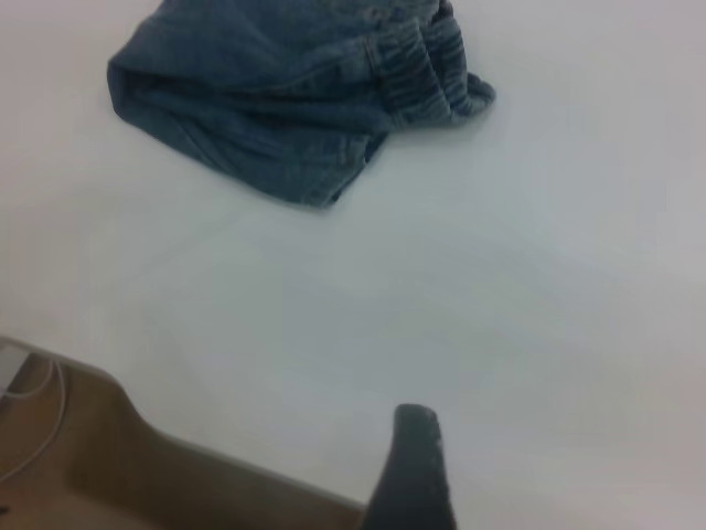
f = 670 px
the spot at pixel (480,476) camera distance: 424 millimetres
viewer distance to the spot at pixel (506,25): 617 millimetres
the spot at pixel (35,226) observed depth: 528 millimetres
depth to the spot at pixel (482,64): 597 millimetres
